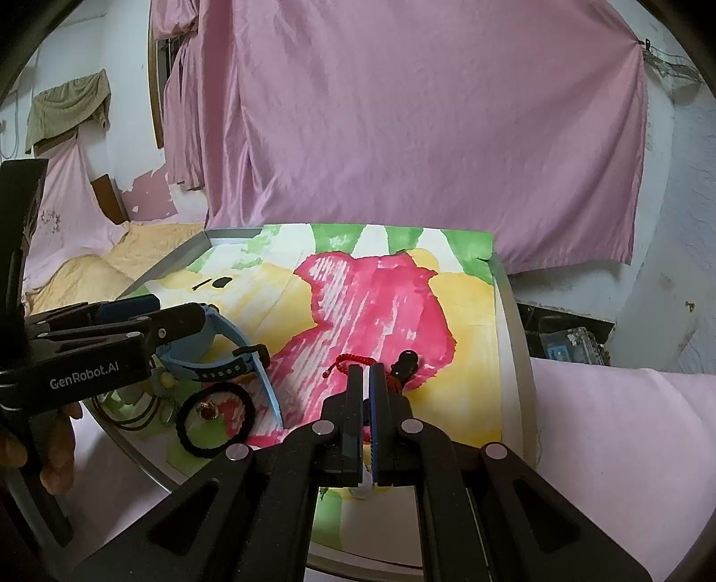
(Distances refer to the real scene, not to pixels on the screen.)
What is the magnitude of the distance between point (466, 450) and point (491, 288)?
16.8 centimetres

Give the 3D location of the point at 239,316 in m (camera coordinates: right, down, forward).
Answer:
(-0.103, 0.012, 0.220)

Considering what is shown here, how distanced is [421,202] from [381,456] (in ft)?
2.690

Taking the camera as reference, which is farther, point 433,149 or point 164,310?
point 433,149

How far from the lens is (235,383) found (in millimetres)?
162

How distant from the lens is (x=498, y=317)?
18.9 centimetres

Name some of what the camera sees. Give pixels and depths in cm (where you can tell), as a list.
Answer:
- black clip [405,363]: 16.3 cm
- blue watch [223,353]
- black hair tie [215,421]
- red string bracelet [351,360]
- pink curtain [402,125]: 67.9 cm
- tray [510,340]: 15.7 cm

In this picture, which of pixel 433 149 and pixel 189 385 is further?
pixel 433 149

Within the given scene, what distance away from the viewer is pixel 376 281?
236 mm

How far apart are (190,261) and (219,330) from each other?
0.175 metres

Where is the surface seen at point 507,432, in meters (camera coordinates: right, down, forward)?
(0.080, 0.070, 0.121)

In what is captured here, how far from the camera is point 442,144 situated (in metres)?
0.680

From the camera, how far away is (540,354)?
99.7 cm

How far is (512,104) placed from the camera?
54.3cm

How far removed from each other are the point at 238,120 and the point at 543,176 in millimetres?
1000

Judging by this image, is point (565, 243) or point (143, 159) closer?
point (565, 243)

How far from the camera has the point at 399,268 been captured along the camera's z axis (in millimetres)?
239

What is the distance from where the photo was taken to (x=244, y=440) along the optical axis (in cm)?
13.2
